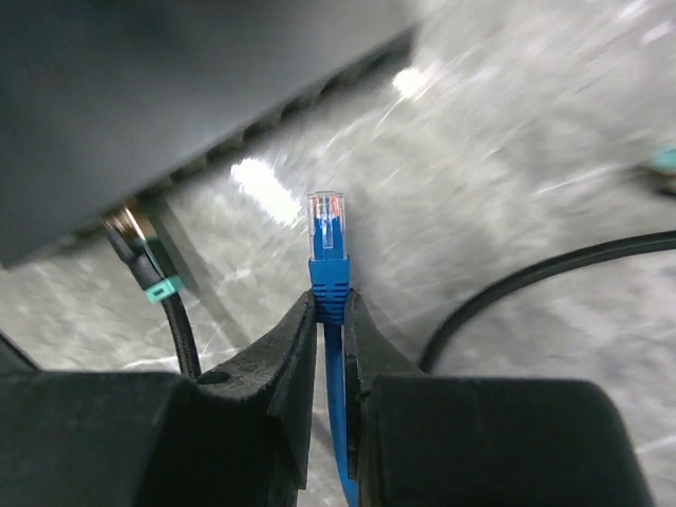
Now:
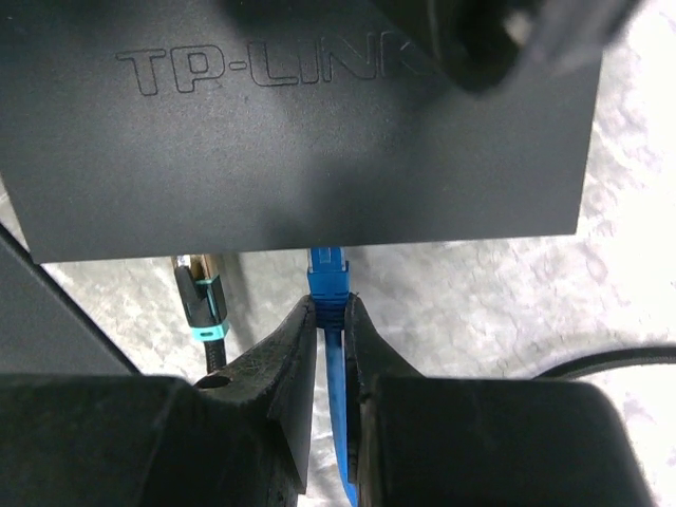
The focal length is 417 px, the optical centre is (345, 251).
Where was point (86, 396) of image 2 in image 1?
on the gripper
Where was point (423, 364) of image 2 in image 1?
[284, 307]
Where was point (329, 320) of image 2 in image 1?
on the gripper
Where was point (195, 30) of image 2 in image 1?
out of view
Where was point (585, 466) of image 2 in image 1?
on the gripper
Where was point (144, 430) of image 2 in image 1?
on the gripper
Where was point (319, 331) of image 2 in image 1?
on the gripper
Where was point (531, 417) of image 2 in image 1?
on the gripper
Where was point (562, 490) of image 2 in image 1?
on the gripper
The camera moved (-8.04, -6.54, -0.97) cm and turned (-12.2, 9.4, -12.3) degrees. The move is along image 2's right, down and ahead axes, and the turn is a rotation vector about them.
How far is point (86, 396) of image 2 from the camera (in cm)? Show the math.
Same point in image 1: it moves with the camera, so can't triangulate
Depth by eye ≈ 3.3 cm
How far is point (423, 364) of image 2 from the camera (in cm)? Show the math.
Same point in image 1: (284, 307)
Lens distortion: small
Without the rotation = (284, 307) rotated by (12.2, -9.4, 12.3) degrees = (211, 196)
Shift in x = 211 - 423 = -212 px
Pixels from centre = 211 - 345 = -134 px
Depth = (focal length * move right - pixels from centre * move ahead) / shift = (417 * (-8.04) - (-134) * (-0.97)) / (-212) = (-3352.68 - 129.98) / (-212) = -3482.66 / (-212) = 16.4 cm
